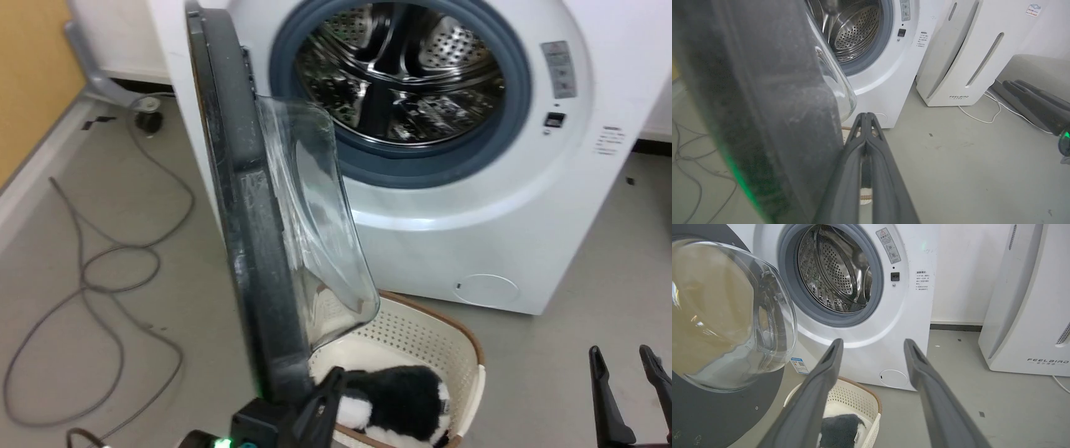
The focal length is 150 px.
### 100 cm: is the white appliance at 968,56 farther than that from the camera? Answer yes or no.
no

### What's the camera depth reading for point 1021,37 in cm?
It's about 70.2 cm away.

### Where along the depth axis is point 881,109, counting from the camera in cm?
It's roughly 66.6 cm from the lens.

### So how far is point 929,56 from the white appliance at 968,56 in cm?
Just about 29.9 cm.

### If you measured straight from point 933,83 to point 881,109 with a ruler, what would you get in cm?
~44.6 cm

